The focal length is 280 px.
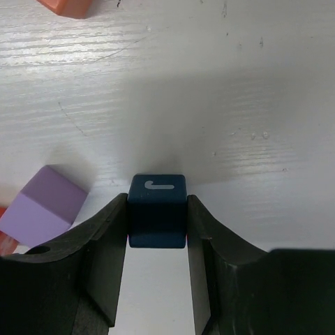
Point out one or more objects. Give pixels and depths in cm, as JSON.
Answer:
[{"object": "dark blue wood block", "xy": [156, 208], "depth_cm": 13.3}, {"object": "purple block", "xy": [42, 205], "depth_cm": 13.4}]

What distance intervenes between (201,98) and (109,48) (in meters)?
0.05

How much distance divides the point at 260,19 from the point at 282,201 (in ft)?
0.33

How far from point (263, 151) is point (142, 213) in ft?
0.24

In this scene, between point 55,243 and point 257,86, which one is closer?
point 55,243

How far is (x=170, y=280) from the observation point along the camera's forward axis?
0.641 ft

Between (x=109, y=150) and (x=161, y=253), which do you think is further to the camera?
(x=161, y=253)

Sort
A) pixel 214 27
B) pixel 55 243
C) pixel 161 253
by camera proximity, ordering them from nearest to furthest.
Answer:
pixel 55 243 < pixel 214 27 < pixel 161 253

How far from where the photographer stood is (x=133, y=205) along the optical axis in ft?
0.43

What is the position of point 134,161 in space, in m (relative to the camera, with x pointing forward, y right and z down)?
(0.154, -0.019, -0.003)

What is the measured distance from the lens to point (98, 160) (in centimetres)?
15.4

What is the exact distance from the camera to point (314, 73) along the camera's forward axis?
13.2 cm

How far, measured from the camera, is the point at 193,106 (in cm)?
14.0

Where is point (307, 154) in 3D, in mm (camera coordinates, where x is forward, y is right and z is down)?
(151, 78, -8)

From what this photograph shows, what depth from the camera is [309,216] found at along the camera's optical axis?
0.558 ft

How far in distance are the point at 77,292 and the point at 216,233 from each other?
0.150 ft

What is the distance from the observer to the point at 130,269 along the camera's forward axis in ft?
0.63

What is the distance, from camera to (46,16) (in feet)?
0.40
